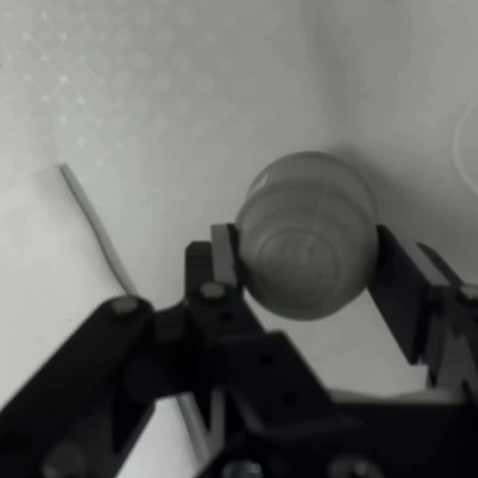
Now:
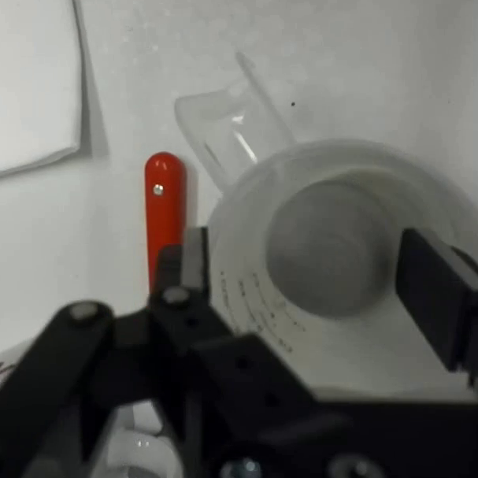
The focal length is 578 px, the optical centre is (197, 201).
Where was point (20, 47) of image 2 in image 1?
hidden
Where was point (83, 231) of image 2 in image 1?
out of view
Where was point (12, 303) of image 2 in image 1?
out of view
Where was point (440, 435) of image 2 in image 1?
on the gripper
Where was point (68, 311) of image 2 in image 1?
on the gripper
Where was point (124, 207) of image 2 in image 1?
out of view
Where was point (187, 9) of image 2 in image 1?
hidden
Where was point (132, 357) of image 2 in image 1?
on the gripper
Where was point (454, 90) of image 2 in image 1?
out of view
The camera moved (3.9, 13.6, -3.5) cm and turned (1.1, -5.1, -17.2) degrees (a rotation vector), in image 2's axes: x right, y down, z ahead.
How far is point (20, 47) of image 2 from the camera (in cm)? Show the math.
Match in image 1: hidden, so can't triangulate
Estimated depth ≈ 29.0 cm
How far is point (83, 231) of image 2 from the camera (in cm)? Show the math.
Match in image 1: out of view, so can't triangulate
Estimated depth ≈ 29.1 cm
